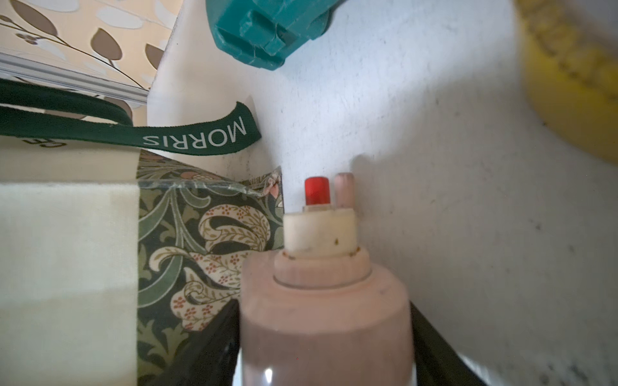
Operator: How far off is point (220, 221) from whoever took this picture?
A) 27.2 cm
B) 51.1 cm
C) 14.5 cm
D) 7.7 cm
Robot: C)
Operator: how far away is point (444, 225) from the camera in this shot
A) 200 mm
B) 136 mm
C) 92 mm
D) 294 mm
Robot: C)
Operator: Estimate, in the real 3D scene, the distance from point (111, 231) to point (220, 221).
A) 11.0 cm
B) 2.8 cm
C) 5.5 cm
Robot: C)
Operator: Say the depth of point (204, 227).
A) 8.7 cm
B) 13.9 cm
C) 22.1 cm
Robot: B)
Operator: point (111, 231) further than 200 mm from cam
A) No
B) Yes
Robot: A)
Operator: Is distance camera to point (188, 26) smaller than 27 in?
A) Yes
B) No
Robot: A)
